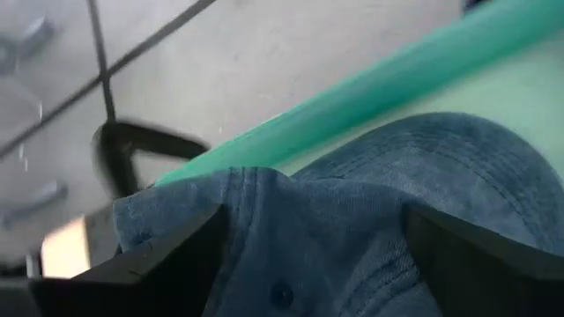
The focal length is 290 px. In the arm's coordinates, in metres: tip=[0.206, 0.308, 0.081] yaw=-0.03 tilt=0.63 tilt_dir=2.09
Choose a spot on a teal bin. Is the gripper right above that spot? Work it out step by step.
Teal bin: at (482, 70)
Where the gripper would land: (315, 211)
Error right in the image ≈ 0.083 m
Error up in the image ≈ 0.080 m
Image right, in the arm's axes = (cos(yaw), sin(yaw)) = (cos(-0.03), sin(-0.03)) = (1.000, -0.030)
Image up, in the arm's axes = (-sin(yaw), cos(yaw)) = (0.030, 1.000)
Move = error right · image right + error up · image up = 0.083 · (1.000, -0.030) + 0.080 · (0.030, 1.000) = (0.085, 0.078) m
Goal = tip + move = (0.206, 0.308) + (0.085, 0.078) = (0.291, 0.386) m
Length of the move = √(0.085² + 0.078²) = 0.115 m
Lined up (within 0.02 m)? 0.115 ≥ 0.02, so no
